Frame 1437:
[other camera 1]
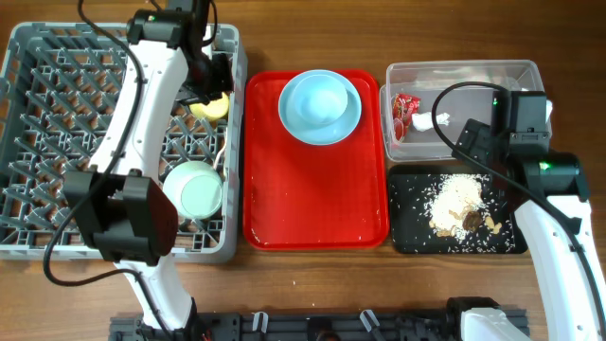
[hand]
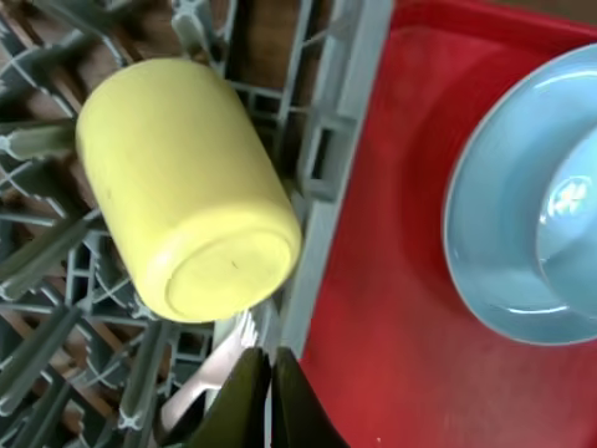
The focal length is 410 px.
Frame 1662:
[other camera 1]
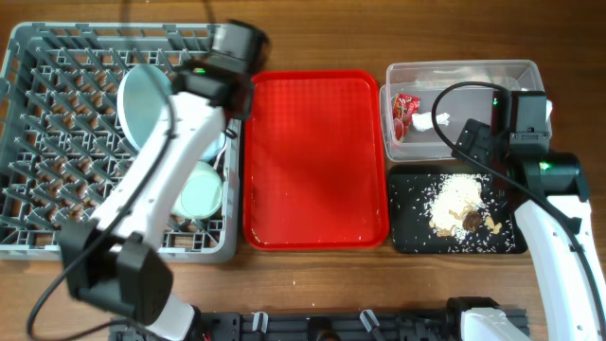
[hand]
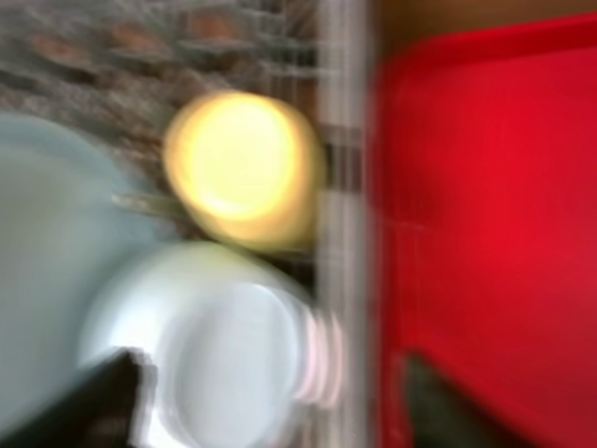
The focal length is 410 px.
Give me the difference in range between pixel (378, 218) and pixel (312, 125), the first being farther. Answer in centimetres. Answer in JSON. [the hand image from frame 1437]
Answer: {"result_cm": 9.3}
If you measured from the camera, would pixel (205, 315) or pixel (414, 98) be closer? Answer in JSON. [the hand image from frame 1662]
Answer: {"result": "pixel (205, 315)"}
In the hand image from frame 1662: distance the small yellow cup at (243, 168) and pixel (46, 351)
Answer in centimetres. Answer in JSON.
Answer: {"result_cm": 19.1}
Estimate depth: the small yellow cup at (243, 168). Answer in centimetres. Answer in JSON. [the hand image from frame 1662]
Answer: {"result_cm": 16.8}
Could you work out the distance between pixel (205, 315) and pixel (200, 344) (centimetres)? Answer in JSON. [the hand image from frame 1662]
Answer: {"result_cm": 1.3}
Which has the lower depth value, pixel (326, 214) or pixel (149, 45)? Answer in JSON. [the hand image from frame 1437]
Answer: {"result": "pixel (326, 214)"}
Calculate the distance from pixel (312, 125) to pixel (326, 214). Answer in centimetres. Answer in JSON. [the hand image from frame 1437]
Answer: {"result_cm": 3.9}
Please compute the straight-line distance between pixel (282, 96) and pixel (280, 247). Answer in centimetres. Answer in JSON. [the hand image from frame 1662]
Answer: {"result_cm": 11.3}
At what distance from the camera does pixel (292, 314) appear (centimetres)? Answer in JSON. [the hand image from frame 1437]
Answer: {"result_cm": 15.0}
